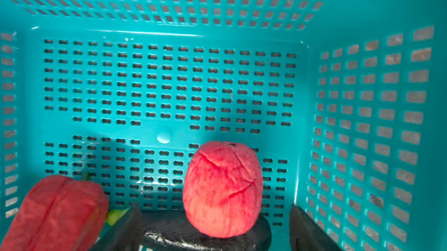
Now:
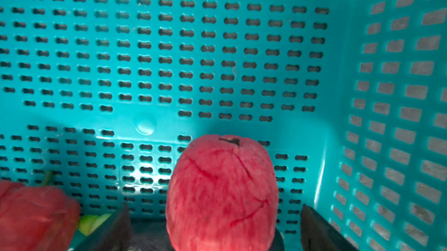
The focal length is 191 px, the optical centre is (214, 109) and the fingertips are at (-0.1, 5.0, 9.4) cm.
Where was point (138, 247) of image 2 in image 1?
[158, 230]
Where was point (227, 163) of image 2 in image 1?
[227, 156]
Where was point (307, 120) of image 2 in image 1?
[285, 132]
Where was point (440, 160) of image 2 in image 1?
[382, 159]
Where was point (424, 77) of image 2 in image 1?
[369, 102]
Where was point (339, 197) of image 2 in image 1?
[311, 190]
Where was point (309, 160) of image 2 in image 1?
[288, 163]
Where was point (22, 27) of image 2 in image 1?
[79, 64]
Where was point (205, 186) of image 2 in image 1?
[212, 171]
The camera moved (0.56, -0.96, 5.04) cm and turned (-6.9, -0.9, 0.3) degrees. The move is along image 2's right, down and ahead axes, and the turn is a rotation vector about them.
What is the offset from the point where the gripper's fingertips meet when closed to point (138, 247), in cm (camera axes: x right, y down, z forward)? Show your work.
Match in image 1: (158, 230)
Lens distortion: small
Corrected for the turn = (158, 230) rotated by (6.9, 0.9, -0.3) degrees = (165, 200)
Disparity in y = 200 - 247 = -47 px
Pixels from centre = 200 - 109 = 91 px
Depth = (focal length * move down - pixels from centre * move ahead) / disparity = (191 * (-0.96) - 91 * 5.04) / (-47) = (-183.36 - 458.64) / (-47) = -642 / (-47) = 13.7 cm
Right of the camera: about -5.5 cm
Down from the camera: about 9.3 cm
From the fingertips = (right, down, depth) - fingertips = (-5.5, 9.3, 13.7) - (-0.1, 5.0, 9.4) = (-5.4, 4.3, 4.3) cm
If I closed now, would that point be between the fingertips? no
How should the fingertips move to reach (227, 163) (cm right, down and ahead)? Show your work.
Match in image 1: (227, 156)
Lens distortion: small
Corrected for the turn = (227, 156) rotated by (6.9, 0.9, -0.3) degrees = (230, 132)
Disparity in y = 132 - 163 = -31 px
Pixels from centre = 132 - 109 = 23 px
Depth = (focal length * move down - pixels from centre * move ahead) / disparity = (191 * (-0.96) - 23 * 5.04) / (-31) = (-183.36 - 115.92) / (-31) = -299.28 / (-31) = 9.7 cm
Right of the camera = (x - centre x) * depth / focal length = (227 - 214) * 9.7 / 191 = 0.7 cm
Down from the camera = (y - centre y) * depth / focal length = (163 - 109) * 9.7 / 191 = 2.7 cm
From the fingertips = (right, down, depth) - fingertips = (0.7, 2.7, 9.7) - (-0.1, 5.0, 9.4) = (0.8, -2.3, 0.3) cm
If I closed now, would that point be between the fingertips? no
